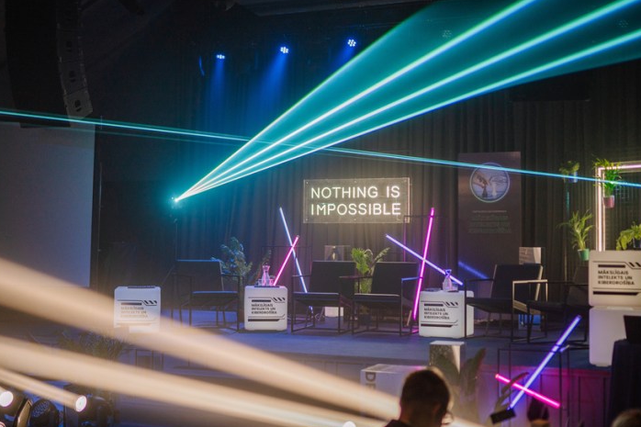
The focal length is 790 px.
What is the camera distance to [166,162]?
1185 centimetres

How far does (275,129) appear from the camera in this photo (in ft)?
38.5

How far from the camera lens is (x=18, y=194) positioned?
9.27m

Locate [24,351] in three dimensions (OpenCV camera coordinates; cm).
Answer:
(-261, 121, 707)

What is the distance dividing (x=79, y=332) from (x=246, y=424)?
1.87 metres

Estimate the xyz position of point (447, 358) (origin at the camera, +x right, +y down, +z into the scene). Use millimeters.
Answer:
(910, 1035, 5712)

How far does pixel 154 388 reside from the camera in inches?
256

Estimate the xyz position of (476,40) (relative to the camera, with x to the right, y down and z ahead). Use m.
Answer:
(1.86, -2.06, 9.35)

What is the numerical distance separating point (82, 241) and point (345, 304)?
3828mm

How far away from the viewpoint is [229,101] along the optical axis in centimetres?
1204

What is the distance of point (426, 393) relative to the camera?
2403 mm

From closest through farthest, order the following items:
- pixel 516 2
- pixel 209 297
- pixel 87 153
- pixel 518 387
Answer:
pixel 516 2 → pixel 518 387 → pixel 209 297 → pixel 87 153

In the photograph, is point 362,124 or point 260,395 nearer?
point 260,395

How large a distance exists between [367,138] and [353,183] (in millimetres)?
695

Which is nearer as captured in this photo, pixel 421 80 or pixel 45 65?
pixel 45 65

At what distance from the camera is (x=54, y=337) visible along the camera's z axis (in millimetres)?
7817

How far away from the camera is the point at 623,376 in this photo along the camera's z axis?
15.4 ft

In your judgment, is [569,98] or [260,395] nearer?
[569,98]

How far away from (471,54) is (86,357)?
579 cm

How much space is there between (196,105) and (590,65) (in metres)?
8.20

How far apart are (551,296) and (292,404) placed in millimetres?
4871

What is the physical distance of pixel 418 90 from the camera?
10767mm

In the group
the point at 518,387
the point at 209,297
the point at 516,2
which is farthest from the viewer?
the point at 209,297
